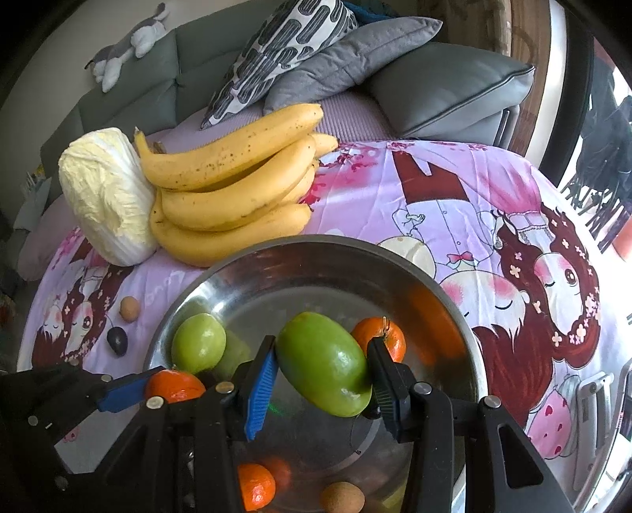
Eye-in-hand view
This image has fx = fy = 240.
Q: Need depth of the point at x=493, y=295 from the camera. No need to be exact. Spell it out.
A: one hundred sixty-five millimetres
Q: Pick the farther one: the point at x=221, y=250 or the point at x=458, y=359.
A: the point at x=221, y=250
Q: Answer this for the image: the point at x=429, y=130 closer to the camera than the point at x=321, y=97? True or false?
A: true
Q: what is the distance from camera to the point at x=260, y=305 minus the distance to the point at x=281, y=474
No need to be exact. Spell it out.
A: seventy-two millimetres
